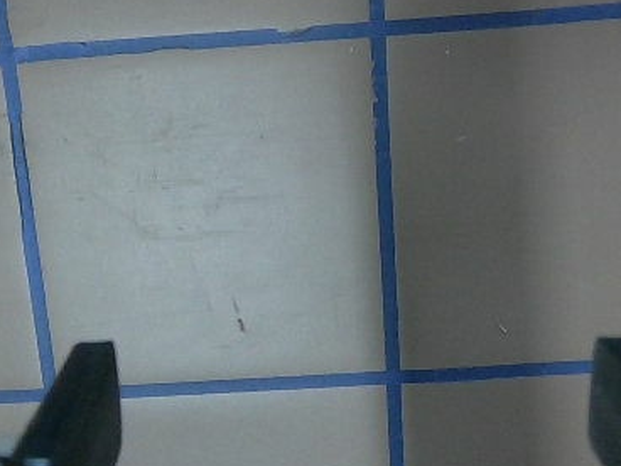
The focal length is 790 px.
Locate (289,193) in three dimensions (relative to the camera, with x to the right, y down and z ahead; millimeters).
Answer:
(-14, -26, 519)

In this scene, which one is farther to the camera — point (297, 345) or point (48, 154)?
point (297, 345)

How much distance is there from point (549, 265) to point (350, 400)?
16.4cm

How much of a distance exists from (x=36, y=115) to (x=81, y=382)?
417 mm

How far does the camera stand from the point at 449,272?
53.3 cm

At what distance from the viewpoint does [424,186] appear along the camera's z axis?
20.34 inches

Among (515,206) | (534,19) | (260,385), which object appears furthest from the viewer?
(260,385)

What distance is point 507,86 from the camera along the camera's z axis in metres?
0.498

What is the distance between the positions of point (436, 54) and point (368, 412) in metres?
0.249

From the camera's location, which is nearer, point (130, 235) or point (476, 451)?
point (130, 235)

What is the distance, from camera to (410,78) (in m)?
0.498

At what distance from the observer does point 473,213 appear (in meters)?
0.521

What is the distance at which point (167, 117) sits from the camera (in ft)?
1.661

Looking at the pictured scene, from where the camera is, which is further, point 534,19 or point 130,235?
point 130,235

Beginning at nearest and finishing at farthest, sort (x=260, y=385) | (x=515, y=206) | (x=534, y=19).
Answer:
(x=534, y=19)
(x=515, y=206)
(x=260, y=385)

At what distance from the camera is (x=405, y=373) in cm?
55.3

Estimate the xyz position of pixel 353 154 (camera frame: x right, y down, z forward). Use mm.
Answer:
(28, -51, 512)

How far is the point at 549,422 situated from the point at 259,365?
20.4cm

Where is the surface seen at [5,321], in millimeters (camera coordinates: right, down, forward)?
(-209, 61, 546)

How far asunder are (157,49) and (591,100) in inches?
10.96

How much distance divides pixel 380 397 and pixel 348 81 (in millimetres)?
219

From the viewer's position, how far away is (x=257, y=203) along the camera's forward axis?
1.711 feet

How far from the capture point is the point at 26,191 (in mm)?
521
